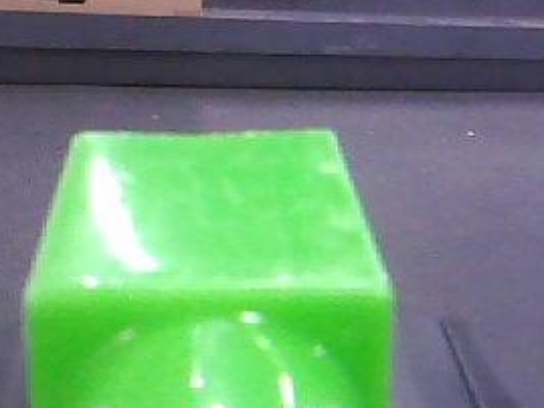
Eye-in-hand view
1. Is the point at (5,338) or is the glossy green block at pixel (203,247) the farther one from the camera?
point at (5,338)
2. Kindly provide the distance between the glossy green block at pixel (203,247) and the point at (468,287). [millimetres] Roughly is fine.
660
3. Tell me the distance from the camera to the point at (104,223). [millimetres] Roughly is fine.
97
4. Camera-to-point at (31,140) range, in millimetres? Roughly is fine.
846
5. What's the depth of the point at (267,5) in this frame, in millimetres? Roughly is fine.
1229
6. Measure the straight-line distance from the point at (272,338) to the point at (267,5). [millimetres] Roughly is fine.
1171
7. Looking at this photo, would you say the point at (468,287) is nearer to the camera than the point at (272,338)? (Y/N)
N
